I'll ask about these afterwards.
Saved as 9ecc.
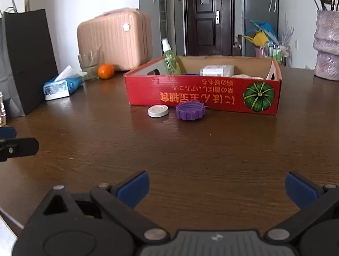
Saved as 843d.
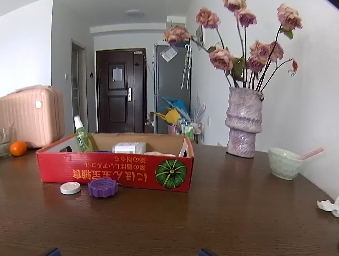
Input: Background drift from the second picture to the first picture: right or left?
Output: right
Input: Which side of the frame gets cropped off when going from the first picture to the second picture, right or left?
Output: left
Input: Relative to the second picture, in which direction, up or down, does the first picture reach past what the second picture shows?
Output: down
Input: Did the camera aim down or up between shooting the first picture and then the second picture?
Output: up
